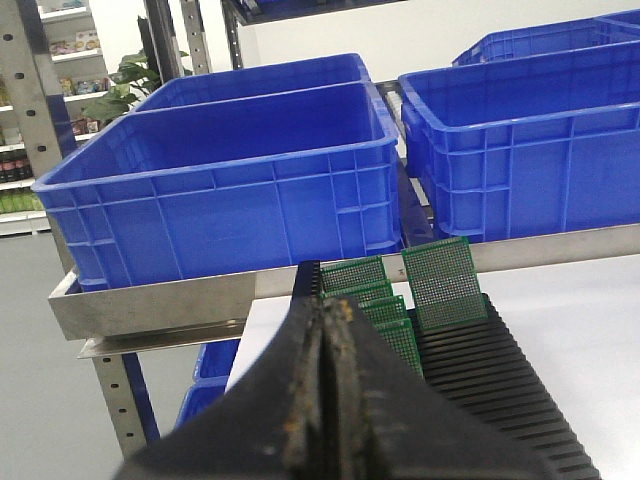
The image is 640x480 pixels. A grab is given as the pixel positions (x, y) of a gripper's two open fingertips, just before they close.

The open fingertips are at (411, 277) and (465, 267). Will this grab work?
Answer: No

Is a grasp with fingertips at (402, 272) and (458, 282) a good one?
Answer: No

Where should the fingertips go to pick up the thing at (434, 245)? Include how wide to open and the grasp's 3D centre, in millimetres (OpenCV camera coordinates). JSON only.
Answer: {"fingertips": [[396, 283], [481, 264]], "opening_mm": 79, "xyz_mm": [107, 51, 446]}

